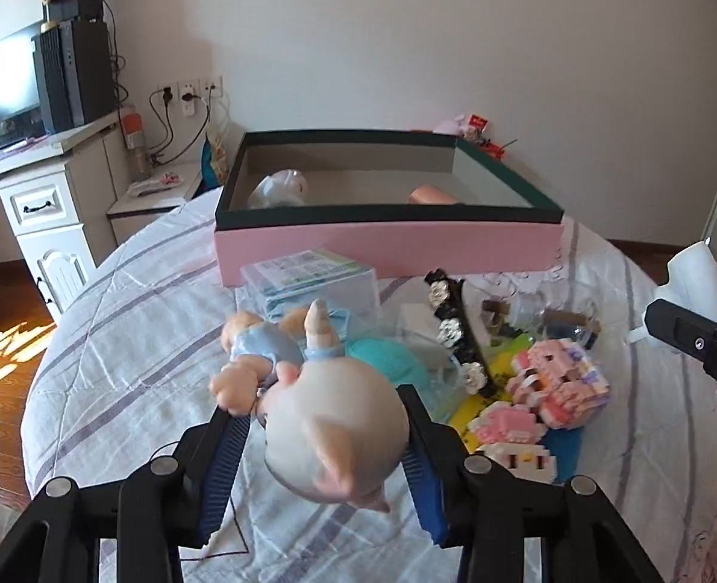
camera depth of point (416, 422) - 9.3 centimetres
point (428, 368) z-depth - 18.2 centimetres
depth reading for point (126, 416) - 15.8 centimetres
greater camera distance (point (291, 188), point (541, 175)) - point (541, 175)
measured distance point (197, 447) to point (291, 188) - 24.3 centimetres
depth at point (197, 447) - 7.7 centimetres
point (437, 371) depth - 18.2 centimetres
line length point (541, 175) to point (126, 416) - 188.8 centimetres
